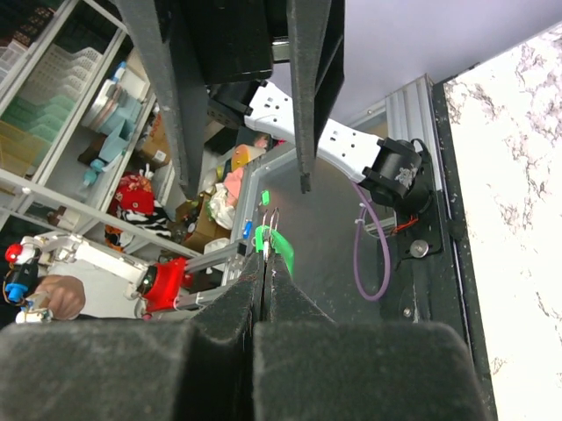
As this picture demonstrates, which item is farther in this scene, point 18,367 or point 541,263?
point 541,263

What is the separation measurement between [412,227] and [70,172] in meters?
2.237

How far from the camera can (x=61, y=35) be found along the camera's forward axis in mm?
2180

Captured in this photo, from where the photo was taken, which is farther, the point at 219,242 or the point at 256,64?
the point at 219,242

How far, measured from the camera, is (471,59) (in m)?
0.657

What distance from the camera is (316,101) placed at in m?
0.167

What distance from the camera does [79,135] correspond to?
2251 mm

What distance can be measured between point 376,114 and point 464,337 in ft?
1.636

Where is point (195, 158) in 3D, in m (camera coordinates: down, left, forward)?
(-0.024, 0.039, 0.153)

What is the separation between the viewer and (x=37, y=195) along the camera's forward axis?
170.8 cm

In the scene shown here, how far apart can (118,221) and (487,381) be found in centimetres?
189.2

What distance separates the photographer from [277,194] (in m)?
0.917

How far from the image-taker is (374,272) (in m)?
0.593

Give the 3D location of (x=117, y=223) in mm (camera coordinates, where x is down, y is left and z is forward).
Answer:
(60, 918, 1894)

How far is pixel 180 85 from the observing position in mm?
142

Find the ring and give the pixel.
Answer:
(274,219)

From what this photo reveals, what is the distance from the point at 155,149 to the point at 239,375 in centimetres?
232.7

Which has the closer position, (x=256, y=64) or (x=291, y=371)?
(x=291, y=371)
